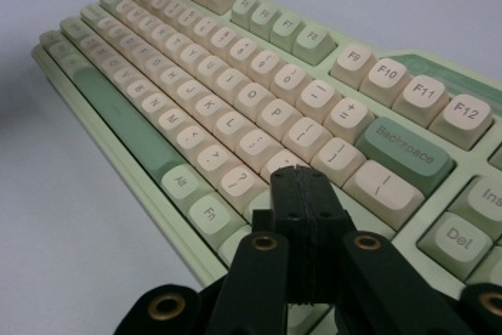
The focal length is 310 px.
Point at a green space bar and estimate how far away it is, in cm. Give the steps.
Pixel: (156, 153)
Opposite edges: (115, 131), (138, 111)
Span in pixels = sqrt((138 - 115)**2 + (131 - 111)**2) = 30 px
Physical span ~ 1.6 cm
Distance = focal length * physical span / span in pixels = 310 * 1.6 / 30 = 16.5 cm
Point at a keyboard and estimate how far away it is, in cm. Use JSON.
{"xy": [219, 90], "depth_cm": 17.2}
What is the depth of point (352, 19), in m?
0.23
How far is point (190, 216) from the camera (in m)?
0.14
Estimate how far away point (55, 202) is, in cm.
18.8
